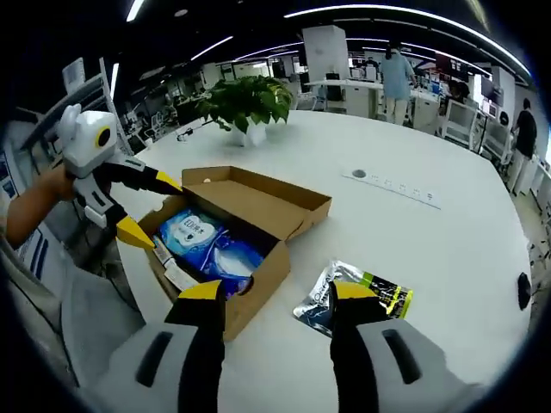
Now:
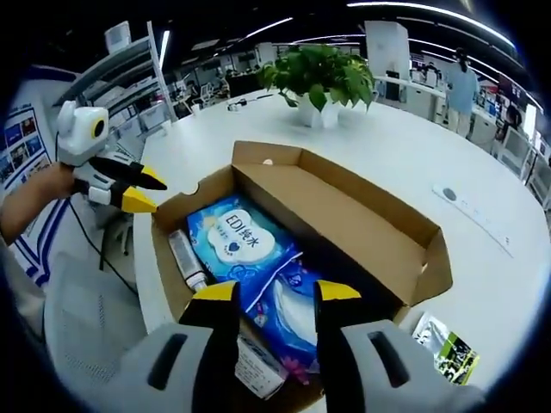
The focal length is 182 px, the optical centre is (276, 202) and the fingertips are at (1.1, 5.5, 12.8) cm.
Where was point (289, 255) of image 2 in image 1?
[220, 232]
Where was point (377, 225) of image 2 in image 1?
[281, 206]
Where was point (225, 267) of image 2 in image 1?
[186, 249]
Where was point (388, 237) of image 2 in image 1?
[286, 211]
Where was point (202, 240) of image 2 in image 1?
[170, 239]
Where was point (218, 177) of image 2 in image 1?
[175, 196]
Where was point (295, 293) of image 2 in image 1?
[225, 251]
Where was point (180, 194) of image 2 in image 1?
[152, 211]
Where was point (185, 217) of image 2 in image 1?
[157, 227]
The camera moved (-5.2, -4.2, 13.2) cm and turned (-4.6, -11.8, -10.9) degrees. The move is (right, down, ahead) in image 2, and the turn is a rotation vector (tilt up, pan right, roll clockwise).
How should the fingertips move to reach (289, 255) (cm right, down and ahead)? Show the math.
In image 1: (220, 232)
Lens distortion: small
Without the rotation = (220, 232) rotated by (4.6, 11.8, 10.9) degrees = (256, 209)
Disparity in y = 209 − 255 = -46 px
Pixels from centre = 209 − 202 = 7 px
Depth = (focal length × move down − pixels from centre × move ahead) ÷ disparity = (182 × (-4.2) − 7 × 13.2) ÷ (-46) = (-764.4 − 92.4) ÷ (-46) = -856.8 ÷ (-46) = 18.6 cm
Right of the camera = (x − centre x) × depth ÷ focal length = (289 − 276) × 18.6 ÷ 182 = 1.3 cm
Down from the camera = (y − centre y) × depth ÷ focal length = (255 − 202) × 18.6 ÷ 182 = 5.4 cm
Offset = (right, down, depth) − fingertips = (1.3, 5.4, 18.6) − (1.1, 5.5, 12.8) = (0.2, -0.1, 5.8) cm
Between the fingers? no
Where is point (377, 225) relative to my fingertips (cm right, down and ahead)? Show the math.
In image 1: (281, 206)
Lens distortion: too large to triangulate
Depth ≈ 21.4 cm
Right of the camera ≈ 13.4 cm
Down from the camera ≈ 3.1 cm
Offset = (right, down, depth) − fingertips = (13.4, 3.1, 21.4) − (1.1, 5.5, 12.8) = (12.3, -2.4, 8.6) cm
Between the fingers? no
